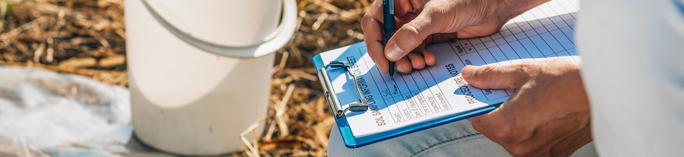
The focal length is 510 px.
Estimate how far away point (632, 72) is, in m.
0.445
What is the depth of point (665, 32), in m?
0.440
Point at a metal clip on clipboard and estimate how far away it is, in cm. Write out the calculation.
Location: (333, 95)
Edge pixels: (326, 65), (352, 111)
Size in the image = √((352 - 326)² + (111 - 65)²) = 53 px
Actual size ≈ 6.5 cm
Depth = focal length · actual size / size in the image = 510 · 6.5 / 53 = 62.5 cm
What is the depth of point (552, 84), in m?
0.555
